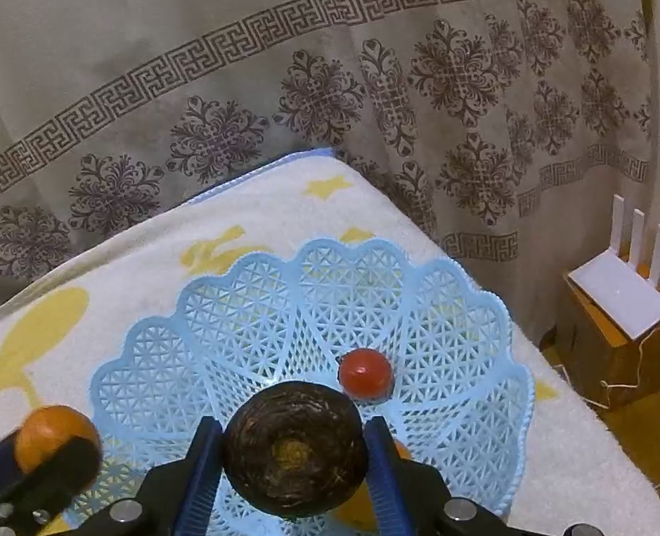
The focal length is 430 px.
**Is point [397, 288] nearer than 360mm to the camera or not? Reply YES or NO.**
YES

**Point [255, 120] is how far from the camera in mm? Tell me briefly.**
Roughly 550mm from the viewpoint.

**Is point [398, 69] nearer to the camera than point [58, 389], or the other way round? Answer in a sentence.**
Point [58, 389] is closer.

**Camera distance of point [50, 6] in mm? Answer in a sentence.**
I'd estimate 373mm.

**Distance of point [550, 236] from the lens in mm? Tell me briefly.**
Estimated at 799mm.

**How distant is point [397, 288] from point [398, 69] in mm? Tell me briefly.**
341mm

**Find the distance between point [550, 236] and point [58, 389]. Report lengths in mm. Answer in a sentence.**
My estimate is 859mm.

